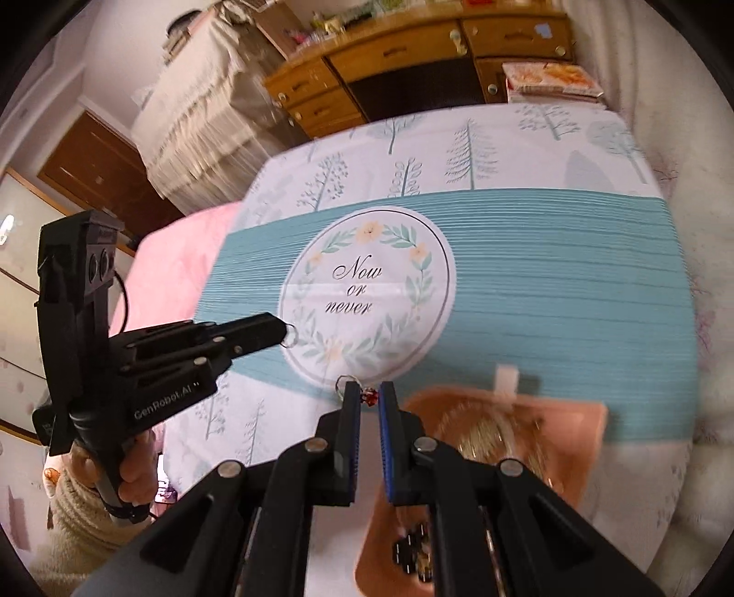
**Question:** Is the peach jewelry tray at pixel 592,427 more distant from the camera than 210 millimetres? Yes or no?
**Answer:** No

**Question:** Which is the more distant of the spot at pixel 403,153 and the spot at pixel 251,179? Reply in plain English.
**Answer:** The spot at pixel 251,179 is the more distant one.

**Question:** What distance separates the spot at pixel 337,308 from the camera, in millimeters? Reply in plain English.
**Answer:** Maybe 283 millimetres.

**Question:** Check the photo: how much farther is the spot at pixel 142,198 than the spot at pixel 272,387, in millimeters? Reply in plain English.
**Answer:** Looks like 1886 millimetres.

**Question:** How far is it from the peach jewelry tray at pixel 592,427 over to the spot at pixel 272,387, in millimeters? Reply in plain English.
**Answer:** They're about 294 millimetres apart.

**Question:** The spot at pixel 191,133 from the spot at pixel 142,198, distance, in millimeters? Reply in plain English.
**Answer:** About 1921 millimetres.

